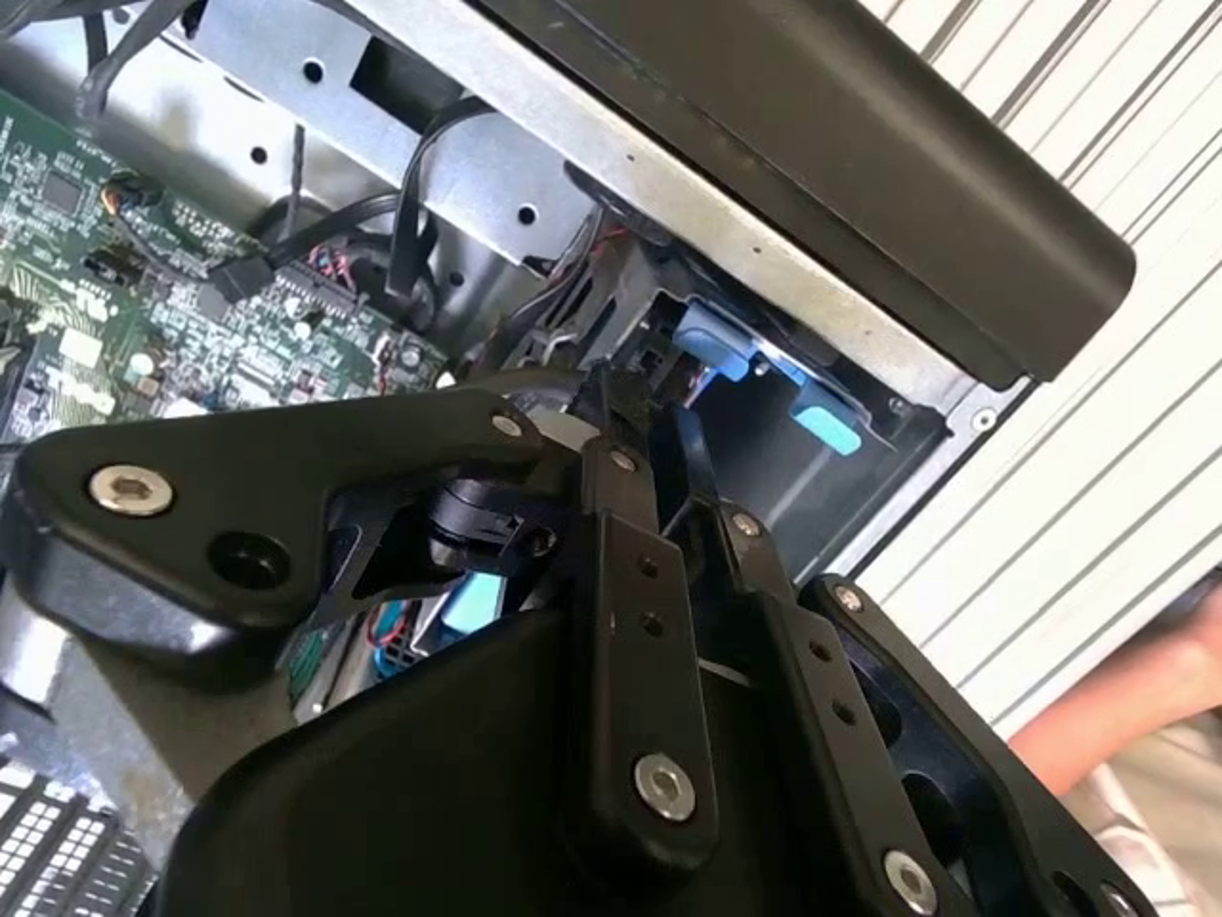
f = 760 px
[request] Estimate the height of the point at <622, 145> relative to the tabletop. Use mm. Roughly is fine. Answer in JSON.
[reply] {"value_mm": 164}
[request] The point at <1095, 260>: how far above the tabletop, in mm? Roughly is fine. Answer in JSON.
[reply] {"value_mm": 163}
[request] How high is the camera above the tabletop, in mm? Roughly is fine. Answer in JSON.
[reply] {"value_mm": 303}
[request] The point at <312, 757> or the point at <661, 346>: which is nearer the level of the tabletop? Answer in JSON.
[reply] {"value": "point at <661, 346>"}
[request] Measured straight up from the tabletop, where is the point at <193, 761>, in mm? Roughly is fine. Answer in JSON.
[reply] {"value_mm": 258}
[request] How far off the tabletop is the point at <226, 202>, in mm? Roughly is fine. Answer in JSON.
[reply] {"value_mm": 0}
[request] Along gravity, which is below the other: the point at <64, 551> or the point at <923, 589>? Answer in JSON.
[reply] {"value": "point at <923, 589>"}
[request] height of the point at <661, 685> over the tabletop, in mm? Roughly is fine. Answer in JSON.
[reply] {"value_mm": 246}
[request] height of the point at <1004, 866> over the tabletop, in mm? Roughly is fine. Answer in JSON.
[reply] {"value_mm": 253}
